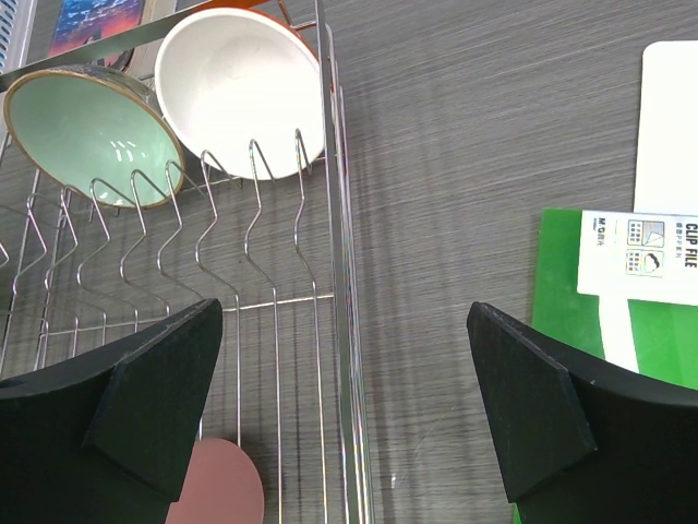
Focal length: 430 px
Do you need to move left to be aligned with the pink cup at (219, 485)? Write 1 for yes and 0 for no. 1
